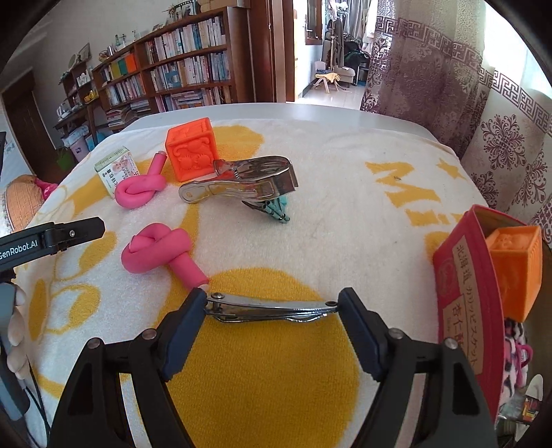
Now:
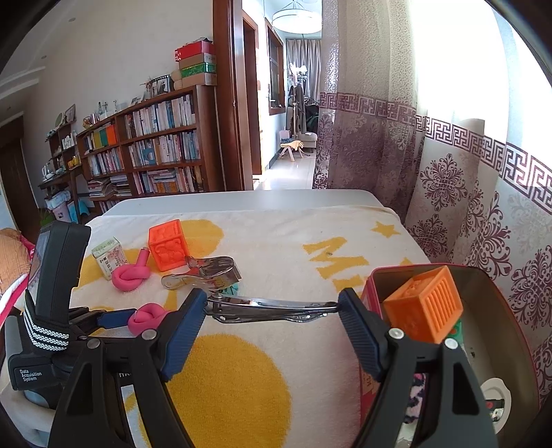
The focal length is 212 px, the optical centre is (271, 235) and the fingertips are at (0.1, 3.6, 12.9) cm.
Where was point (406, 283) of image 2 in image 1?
[493, 235]
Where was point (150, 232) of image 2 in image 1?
[169, 133]
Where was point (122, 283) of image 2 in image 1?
[127, 198]
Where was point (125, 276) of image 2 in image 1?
[132, 190]
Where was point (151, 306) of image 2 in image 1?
[155, 228]
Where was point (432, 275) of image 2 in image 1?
[526, 232]
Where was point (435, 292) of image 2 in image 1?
[532, 253]
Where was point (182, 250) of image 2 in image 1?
[211, 152]
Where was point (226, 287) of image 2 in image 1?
[273, 199]
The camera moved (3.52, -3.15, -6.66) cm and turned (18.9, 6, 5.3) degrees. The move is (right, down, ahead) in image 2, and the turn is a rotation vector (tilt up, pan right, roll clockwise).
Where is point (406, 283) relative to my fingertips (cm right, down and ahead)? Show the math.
Match in image 1: (493, 235)
Lens distortion: too large to triangulate
Depth ≈ 18.1 cm
Right of the camera ≈ 13.9 cm
Down from the camera ≈ 5.0 cm
From the fingertips = (right, down, depth) - fingertips = (13.9, 5.0, 18.1) - (0.1, 3.6, 12.9) = (13.8, 1.4, 5.2) cm
Between the fingers? no
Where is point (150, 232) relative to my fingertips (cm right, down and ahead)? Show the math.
Match in image 1: (169, 133)
Lens distortion: too large to triangulate
Depth ≈ 28.3 cm
Right of the camera ≈ -18.2 cm
Down from the camera ≈ -0.5 cm
From the fingertips = (right, down, depth) - fingertips = (-18.2, -0.5, 28.3) - (0.1, 3.6, 12.9) = (-18.3, -4.1, 15.4) cm
Between the fingers? no
